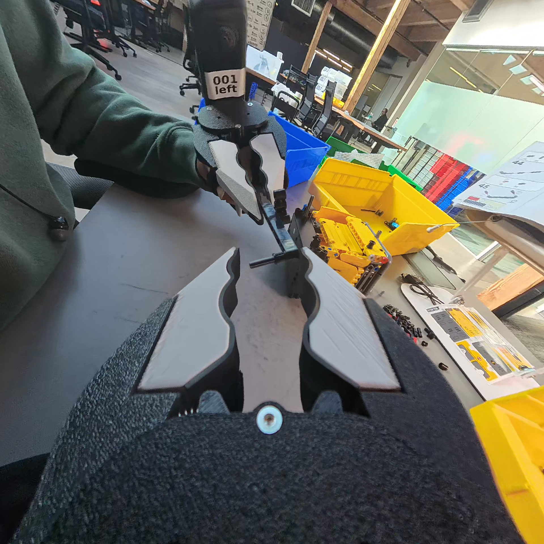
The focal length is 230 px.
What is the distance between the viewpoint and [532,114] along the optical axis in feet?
10.522

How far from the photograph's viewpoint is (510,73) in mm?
3514

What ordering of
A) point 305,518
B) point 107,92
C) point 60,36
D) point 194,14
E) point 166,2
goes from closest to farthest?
point 305,518 < point 194,14 < point 60,36 < point 107,92 < point 166,2

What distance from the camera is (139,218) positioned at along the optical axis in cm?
29.2

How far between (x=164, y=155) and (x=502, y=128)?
5.246 m

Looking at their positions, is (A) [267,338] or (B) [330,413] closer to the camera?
(B) [330,413]

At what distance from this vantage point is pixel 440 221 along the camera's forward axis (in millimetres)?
553

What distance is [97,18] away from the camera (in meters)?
2.750

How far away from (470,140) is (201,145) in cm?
540.1

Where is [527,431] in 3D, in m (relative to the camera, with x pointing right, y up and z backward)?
(0.250, -0.155, -0.223)

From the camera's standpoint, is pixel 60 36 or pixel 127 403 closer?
pixel 127 403

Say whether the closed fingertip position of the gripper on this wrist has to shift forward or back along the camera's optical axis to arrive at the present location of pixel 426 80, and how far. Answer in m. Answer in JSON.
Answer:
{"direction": "forward", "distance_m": 4.544}

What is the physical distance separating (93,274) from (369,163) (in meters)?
0.690

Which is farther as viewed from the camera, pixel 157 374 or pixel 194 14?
pixel 194 14

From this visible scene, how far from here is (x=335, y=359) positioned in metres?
0.069

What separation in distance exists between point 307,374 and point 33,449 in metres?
0.168

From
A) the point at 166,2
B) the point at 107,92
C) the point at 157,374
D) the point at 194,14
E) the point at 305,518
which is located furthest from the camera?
the point at 166,2

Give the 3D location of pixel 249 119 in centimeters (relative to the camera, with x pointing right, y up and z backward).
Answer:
(-2.3, 15.5, -23.3)

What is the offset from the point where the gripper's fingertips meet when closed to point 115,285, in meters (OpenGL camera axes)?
(-0.148, -0.027, -0.063)

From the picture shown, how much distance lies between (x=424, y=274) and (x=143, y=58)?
232.33 inches

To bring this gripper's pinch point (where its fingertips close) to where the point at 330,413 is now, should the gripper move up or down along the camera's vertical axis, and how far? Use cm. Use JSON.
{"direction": "down", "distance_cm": 4.7}

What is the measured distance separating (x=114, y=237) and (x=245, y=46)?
22.8 cm

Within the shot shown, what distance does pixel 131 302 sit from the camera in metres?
0.210

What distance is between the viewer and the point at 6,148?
0.551 feet

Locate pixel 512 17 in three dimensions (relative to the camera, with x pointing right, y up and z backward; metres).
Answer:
(3.518, 3.725, -3.344)

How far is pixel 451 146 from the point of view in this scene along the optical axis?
161.89 inches

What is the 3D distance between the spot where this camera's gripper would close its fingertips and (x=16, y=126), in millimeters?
221
